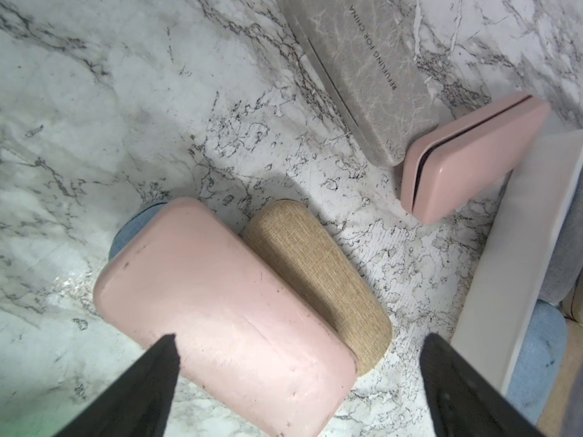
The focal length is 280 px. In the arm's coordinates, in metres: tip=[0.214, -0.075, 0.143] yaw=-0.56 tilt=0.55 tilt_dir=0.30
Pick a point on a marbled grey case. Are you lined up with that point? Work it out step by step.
Marbled grey case: pixel (337, 10)
Where the gripper would land: (247, 277)
Offset right in the picture ~ 0.075 m
Offset up in the picture ~ 0.164 m
Picture right, in the arm's axes = (cos(yaw), sin(yaw)) = (cos(-0.56), sin(-0.56)) = (0.847, -0.531)
Picture up, in the arm's axes = (-sin(yaw), cos(yaw)) = (0.531, 0.847)
Move = offset right * picture right + offset up * picture up = 0.075 * (0.847, -0.531) + 0.164 * (0.531, 0.847) = (0.151, 0.099) m
Target = tip + move = (0.214, -0.075) + (0.151, 0.099) = (0.365, 0.024) m
Distance to move = sqrt(0.151**2 + 0.099**2) = 0.181 m
Lined up (within 0.02 m)? 0.181 >= 0.02, so no
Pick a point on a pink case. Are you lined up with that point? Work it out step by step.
Pink case: pixel (185, 283)
Where the gripper would land: (247, 277)
Offset right in the picture ~ -0.033 m
Offset up in the picture ~ 0.002 m
Picture right, in the arm's axes = (cos(yaw), sin(yaw)) = (cos(-0.56), sin(-0.56)) = (0.847, -0.531)
Picture up, in the arm's axes = (-sin(yaw), cos(yaw)) = (0.531, 0.847)
Move = offset right * picture right + offset up * picture up = -0.033 * (0.847, -0.531) + 0.002 * (0.531, 0.847) = (-0.027, 0.019) m
Target = tip + move = (0.214, -0.075) + (-0.027, 0.019) = (0.187, -0.056) m
Distance to move = sqrt((-0.027)**2 + 0.019**2) = 0.033 m
Lined up (within 0.02 m)? 0.033 >= 0.02, so no
